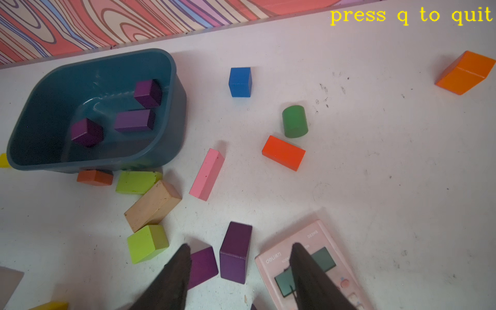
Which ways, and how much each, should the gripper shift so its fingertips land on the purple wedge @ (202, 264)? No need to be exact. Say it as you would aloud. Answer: left: four centimetres, down: eleven centimetres, forward: six centimetres
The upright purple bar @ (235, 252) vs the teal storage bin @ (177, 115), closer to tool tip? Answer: the upright purple bar
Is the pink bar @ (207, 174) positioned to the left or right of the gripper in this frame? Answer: left
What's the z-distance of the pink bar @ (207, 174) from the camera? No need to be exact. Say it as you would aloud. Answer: twenty-two centimetres
